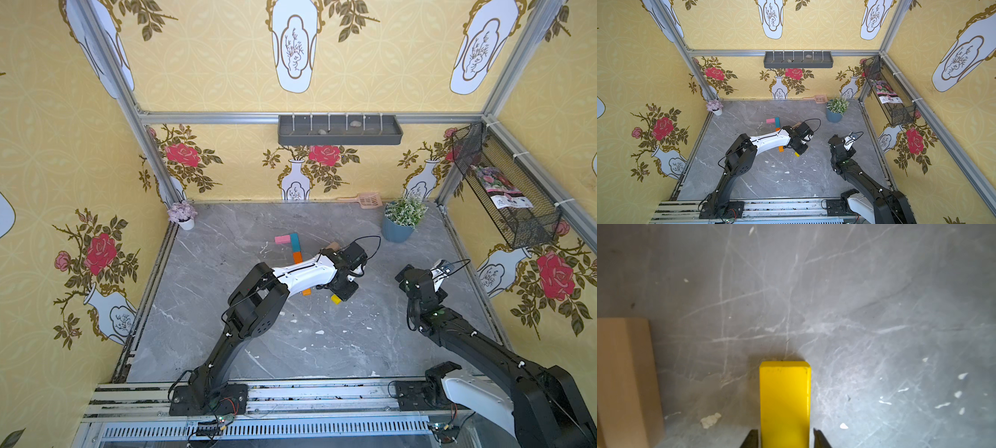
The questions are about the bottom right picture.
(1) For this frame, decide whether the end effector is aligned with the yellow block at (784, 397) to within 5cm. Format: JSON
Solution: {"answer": true}
